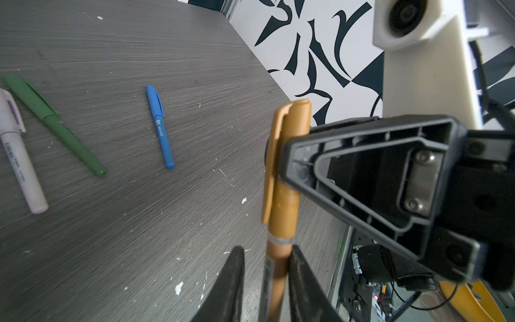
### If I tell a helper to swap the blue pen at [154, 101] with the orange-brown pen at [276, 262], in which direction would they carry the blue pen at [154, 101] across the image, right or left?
right

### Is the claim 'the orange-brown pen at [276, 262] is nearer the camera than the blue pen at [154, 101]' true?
yes

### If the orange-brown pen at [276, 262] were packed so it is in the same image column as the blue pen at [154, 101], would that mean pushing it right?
no

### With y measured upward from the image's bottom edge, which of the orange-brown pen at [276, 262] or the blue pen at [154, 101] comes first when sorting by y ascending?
the orange-brown pen

